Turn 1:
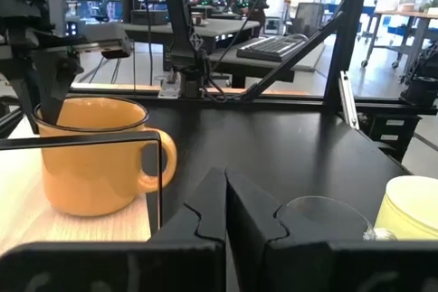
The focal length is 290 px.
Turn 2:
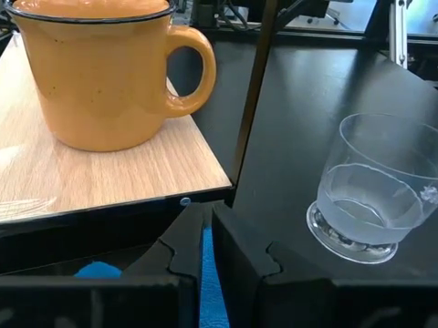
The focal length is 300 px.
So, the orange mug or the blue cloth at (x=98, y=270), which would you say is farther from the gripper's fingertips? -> The orange mug
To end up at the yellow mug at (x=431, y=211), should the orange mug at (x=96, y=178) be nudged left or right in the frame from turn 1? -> Right
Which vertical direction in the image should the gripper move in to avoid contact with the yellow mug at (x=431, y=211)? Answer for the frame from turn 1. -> Up
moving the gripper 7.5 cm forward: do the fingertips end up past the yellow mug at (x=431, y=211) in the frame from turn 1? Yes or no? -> No
